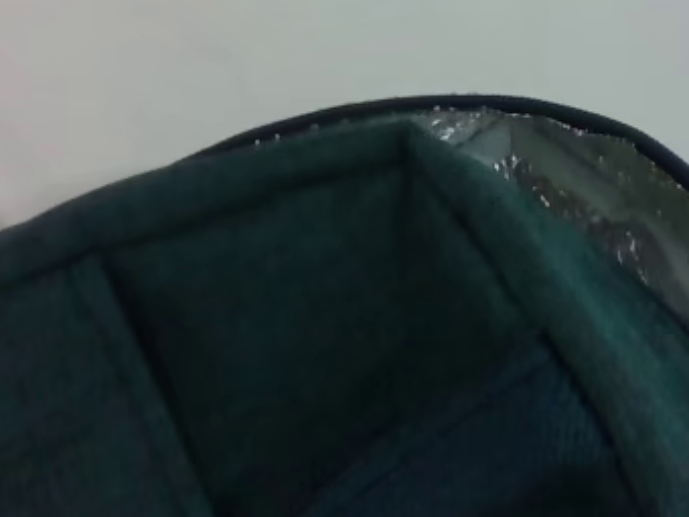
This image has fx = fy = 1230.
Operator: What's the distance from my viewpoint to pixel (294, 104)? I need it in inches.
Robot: Looks like 19.9 in.
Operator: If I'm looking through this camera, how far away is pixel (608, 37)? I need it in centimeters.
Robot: About 74.5 cm from the camera.
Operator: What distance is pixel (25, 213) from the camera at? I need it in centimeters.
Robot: It's 38.7 cm away.
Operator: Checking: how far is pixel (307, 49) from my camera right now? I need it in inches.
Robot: Pixel (307, 49) sits about 20.7 in away.
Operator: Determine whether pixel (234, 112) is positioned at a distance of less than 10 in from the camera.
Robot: no
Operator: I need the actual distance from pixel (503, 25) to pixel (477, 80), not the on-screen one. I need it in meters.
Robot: It's about 0.058 m.
